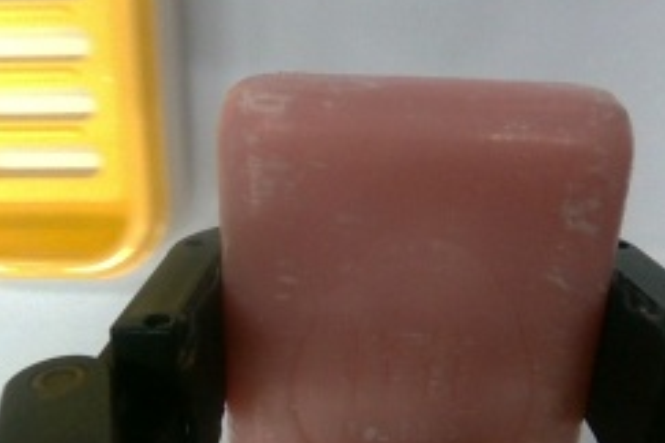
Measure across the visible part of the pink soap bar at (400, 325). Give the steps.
Actual size ≈ 4.8 cm
Edge pixels: (228, 320), (597, 331)
Size in pixels = √((597 − 228)² + (331 − 320)²) = 369 px
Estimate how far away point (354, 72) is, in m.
0.185
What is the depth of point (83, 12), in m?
0.170
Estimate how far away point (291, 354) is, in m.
0.075
